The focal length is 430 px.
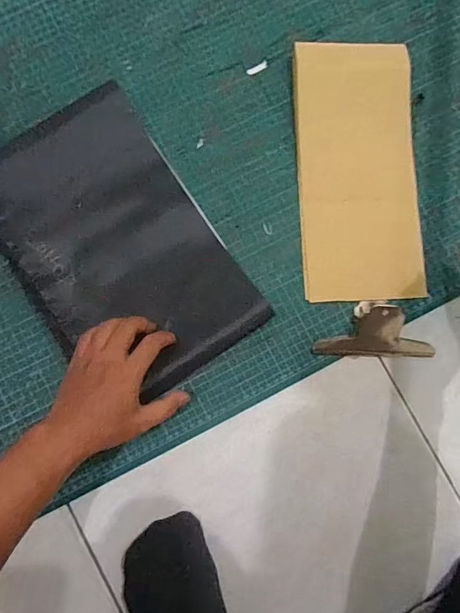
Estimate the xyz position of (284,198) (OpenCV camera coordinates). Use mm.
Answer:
(66, -133, 535)

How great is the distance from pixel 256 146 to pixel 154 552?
0.49m

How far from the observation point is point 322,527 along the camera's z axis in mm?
504

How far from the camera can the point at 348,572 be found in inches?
19.57

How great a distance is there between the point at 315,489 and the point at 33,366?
0.36 metres

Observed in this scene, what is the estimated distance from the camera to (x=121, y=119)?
52.7 cm

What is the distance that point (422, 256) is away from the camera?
527 millimetres

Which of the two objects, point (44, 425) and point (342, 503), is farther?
point (342, 503)

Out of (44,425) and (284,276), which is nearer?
(44,425)

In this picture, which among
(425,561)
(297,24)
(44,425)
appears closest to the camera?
(44,425)

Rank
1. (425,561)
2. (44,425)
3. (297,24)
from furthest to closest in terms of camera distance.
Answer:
(297,24), (425,561), (44,425)

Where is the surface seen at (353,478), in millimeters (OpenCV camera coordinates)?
(145, 202, 510)

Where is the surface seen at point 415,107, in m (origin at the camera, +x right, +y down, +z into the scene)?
(0.232, -0.248, 0.544)

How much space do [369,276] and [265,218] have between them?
0.469ft

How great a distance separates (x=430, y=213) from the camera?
54.2 cm

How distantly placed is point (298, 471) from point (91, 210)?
0.39m

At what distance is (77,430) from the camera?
39.5 cm

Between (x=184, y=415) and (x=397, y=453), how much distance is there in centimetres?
25.3

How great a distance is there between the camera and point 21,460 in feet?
1.23

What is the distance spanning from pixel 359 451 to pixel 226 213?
32.4cm

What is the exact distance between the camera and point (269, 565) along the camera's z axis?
0.49 m

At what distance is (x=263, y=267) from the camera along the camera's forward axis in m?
0.52
